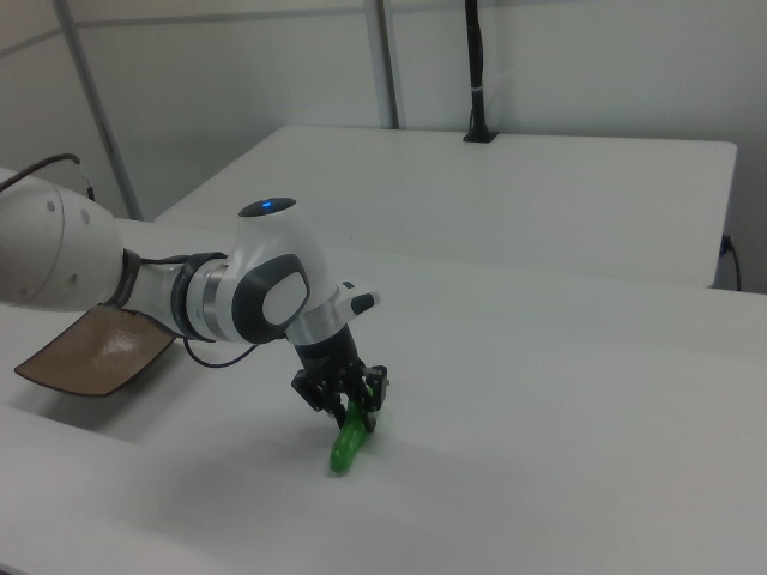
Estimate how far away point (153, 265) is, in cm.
81.5
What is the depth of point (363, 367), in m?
0.956
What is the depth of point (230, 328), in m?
0.783
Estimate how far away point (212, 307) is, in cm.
78.5
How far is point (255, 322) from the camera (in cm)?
78.1
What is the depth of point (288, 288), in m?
0.804
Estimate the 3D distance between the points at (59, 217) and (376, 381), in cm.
47.1
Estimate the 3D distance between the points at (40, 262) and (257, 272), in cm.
25.1
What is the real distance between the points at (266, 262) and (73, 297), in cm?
23.4
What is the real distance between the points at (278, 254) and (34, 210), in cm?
29.2
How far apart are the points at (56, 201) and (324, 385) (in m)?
0.462
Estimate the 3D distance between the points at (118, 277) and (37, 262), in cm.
8.0
